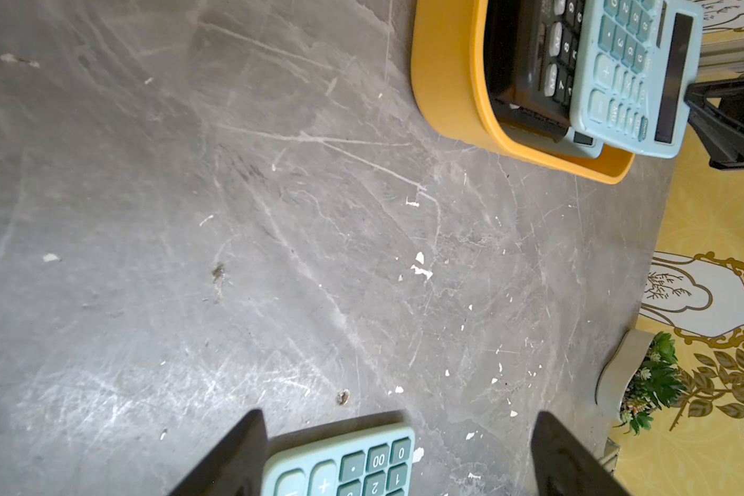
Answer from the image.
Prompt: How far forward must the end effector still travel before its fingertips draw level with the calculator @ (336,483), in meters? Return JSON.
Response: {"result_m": 0.069}

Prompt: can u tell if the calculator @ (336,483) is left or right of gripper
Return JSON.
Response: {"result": "left"}

